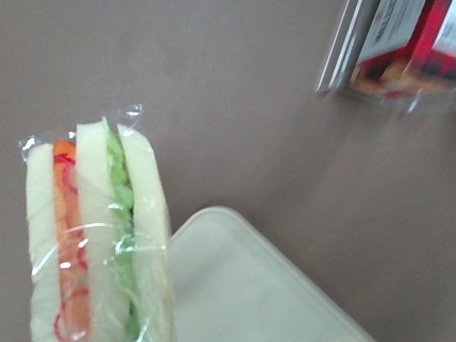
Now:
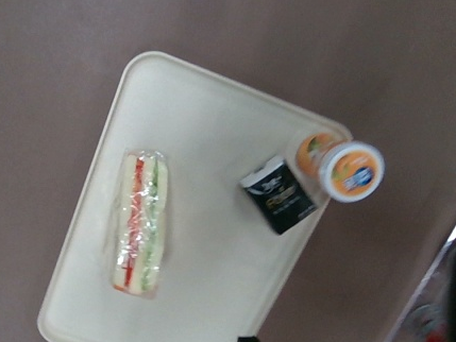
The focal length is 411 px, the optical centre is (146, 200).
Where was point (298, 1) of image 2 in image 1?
[383, 217]
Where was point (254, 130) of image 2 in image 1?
[295, 321]
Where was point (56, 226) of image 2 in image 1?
hidden
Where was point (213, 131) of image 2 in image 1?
[253, 305]
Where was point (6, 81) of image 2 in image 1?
hidden
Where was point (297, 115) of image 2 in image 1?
[343, 323]
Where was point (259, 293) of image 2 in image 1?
out of view
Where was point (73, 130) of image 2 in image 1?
hidden
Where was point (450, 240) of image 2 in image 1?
out of view
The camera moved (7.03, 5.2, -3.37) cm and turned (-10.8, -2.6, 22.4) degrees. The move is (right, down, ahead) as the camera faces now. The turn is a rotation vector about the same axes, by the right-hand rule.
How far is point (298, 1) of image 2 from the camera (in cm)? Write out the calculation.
Match in image 1: (383, 217)
Lens distortion: small
Corrected for the turn = (383, 217) rotated by (10.8, 2.6, -22.4) degrees = (389, 39)
Parallax in x = 389 - 298 = 91 px
Pixels from centre = 389 - 146 = 243 px
Depth = (focal length × move right - pixels from centre × move ahead) / parallax = (411 × 7.03 - 243 × (-3.37)) / 91 = (2889.33 - (-818.91)) / 91 = 3708.24 / 91 = 40.7 cm
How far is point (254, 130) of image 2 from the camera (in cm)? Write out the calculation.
Match in image 1: (295, 321)
Lens distortion: small
Corrected for the turn = (295, 321) rotated by (10.8, 2.6, -22.4) degrees = (332, 175)
Parallax in x = 332 - 254 = 78 px
Pixels from centre = 332 - 146 = 186 px
Depth = (focal length × move right - pixels from centre × move ahead) / parallax = (411 × 7.03 - 186 × (-3.37)) / 78 = (2889.33 - (-626.82)) / 78 = 3516.15 / 78 = 45.1 cm
